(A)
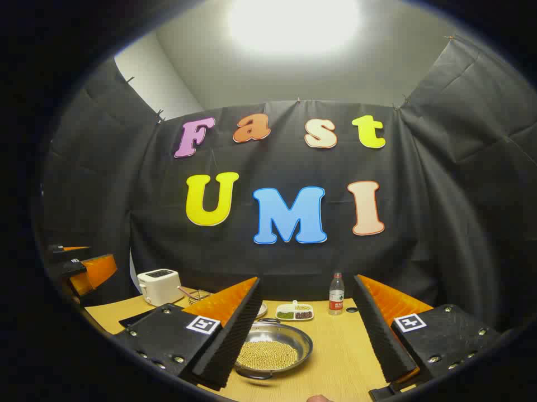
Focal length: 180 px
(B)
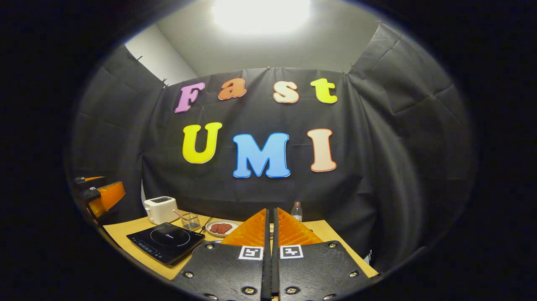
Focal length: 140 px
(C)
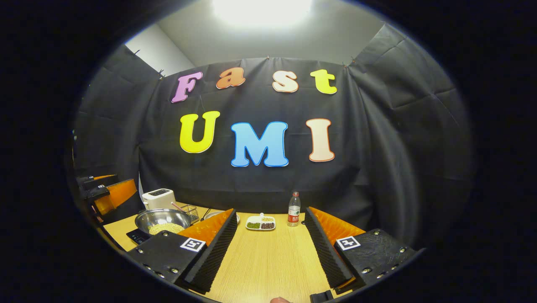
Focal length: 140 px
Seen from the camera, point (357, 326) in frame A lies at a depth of 16.9 inches.
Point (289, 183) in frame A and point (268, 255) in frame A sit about 16.4 inches from each other.
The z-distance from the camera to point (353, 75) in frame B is 33.3 inches.
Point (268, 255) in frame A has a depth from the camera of 32.4 inches.
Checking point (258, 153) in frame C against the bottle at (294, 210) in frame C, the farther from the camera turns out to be point (258, 153) in frame C.
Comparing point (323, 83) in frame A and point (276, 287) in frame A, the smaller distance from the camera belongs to point (276, 287) in frame A.
